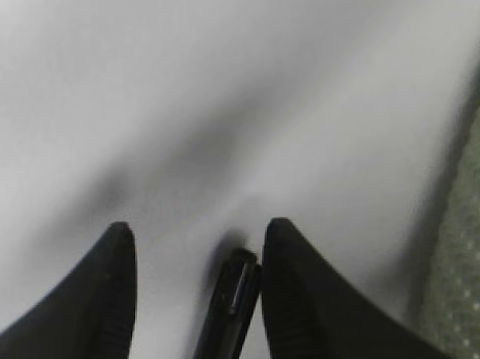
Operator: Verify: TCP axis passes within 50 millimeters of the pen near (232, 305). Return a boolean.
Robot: true
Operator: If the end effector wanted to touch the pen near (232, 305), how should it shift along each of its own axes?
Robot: right by 8 millimeters / down by 25 millimeters / forward by 13 millimeters
